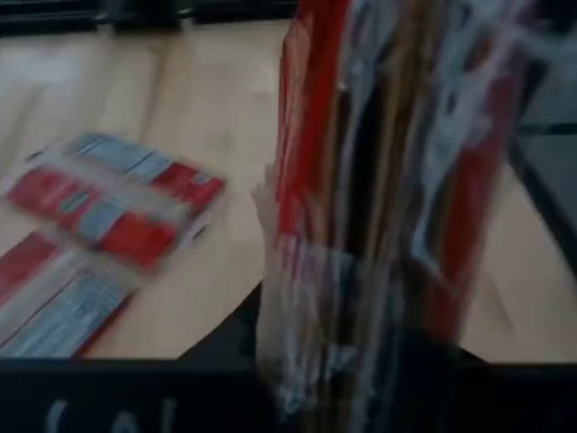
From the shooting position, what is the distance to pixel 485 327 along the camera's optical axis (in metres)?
0.253

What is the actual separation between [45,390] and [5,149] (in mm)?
418

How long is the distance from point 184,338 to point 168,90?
0.279 m

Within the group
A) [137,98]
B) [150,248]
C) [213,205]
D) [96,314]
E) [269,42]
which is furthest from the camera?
[269,42]

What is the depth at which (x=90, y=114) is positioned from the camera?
391 mm

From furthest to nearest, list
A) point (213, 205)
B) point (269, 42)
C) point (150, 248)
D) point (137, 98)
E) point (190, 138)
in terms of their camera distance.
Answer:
1. point (269, 42)
2. point (137, 98)
3. point (190, 138)
4. point (213, 205)
5. point (150, 248)

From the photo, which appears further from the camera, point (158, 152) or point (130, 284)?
point (158, 152)

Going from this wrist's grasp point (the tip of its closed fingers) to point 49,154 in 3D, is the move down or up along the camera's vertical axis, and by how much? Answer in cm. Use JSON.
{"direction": "up", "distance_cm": 7.7}

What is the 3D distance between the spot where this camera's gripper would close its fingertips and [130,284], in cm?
19.8

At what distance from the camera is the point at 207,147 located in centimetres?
36.0

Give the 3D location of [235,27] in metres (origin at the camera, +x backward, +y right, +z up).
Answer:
(-0.499, -0.069, 0.244)

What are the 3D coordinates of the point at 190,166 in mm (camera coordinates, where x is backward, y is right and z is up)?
(-333, -85, 43)

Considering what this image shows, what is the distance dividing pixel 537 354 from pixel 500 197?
0.128 meters

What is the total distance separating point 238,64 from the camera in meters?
0.445

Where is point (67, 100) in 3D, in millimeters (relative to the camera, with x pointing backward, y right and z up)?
(-408, -237, 125)

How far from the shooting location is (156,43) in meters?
0.477

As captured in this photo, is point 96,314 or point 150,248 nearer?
point 96,314

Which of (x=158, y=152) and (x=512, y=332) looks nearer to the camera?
(x=512, y=332)

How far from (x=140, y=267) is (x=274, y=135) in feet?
0.570

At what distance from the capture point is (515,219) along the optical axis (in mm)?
307

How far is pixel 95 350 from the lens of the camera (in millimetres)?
242

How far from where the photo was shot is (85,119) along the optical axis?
387 millimetres

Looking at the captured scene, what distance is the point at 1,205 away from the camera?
0.317m

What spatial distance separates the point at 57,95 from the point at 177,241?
25.7 centimetres

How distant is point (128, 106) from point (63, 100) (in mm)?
76

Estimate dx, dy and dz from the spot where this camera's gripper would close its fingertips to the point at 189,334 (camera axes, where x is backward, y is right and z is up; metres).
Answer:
(-0.139, -0.070, -0.057)

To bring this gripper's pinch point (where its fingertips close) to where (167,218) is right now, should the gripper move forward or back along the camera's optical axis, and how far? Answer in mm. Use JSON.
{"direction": "forward", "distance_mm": 185}
